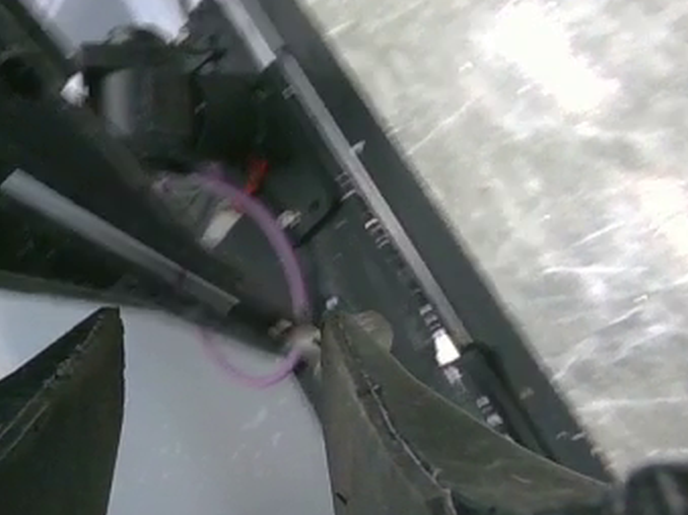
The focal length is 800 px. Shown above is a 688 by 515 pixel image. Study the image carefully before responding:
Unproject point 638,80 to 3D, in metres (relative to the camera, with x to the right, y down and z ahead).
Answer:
(0.142, -0.087, 0.402)

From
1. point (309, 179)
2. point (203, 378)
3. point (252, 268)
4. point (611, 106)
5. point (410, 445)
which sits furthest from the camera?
point (203, 378)

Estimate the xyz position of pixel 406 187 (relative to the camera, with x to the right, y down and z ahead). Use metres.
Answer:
(0.037, -0.043, 0.494)

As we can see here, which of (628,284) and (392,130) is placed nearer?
(628,284)

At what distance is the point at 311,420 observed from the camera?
21.49 inches

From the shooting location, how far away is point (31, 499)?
0.086m

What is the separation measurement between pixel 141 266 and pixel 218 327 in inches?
0.88

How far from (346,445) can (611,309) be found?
1.087ft

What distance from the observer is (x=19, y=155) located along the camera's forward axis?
128 millimetres

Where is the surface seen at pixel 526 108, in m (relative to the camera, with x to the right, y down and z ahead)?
(0.097, -0.080, 0.439)

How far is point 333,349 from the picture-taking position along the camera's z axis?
0.430ft

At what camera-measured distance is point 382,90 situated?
0.499 metres

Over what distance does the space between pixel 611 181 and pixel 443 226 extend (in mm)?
102

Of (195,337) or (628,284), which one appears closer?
(628,284)

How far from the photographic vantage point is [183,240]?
151mm

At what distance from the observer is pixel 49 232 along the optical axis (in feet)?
0.442

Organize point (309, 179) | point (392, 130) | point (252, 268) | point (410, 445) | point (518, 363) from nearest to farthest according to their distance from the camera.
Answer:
point (410, 445) → point (518, 363) → point (392, 130) → point (309, 179) → point (252, 268)

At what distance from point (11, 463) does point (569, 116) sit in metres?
0.388

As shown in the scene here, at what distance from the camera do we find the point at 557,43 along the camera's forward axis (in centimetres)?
42.6

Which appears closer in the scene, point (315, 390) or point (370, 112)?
point (370, 112)

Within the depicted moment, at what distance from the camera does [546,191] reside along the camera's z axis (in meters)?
0.436

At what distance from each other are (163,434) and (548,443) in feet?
1.087

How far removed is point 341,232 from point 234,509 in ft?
0.771
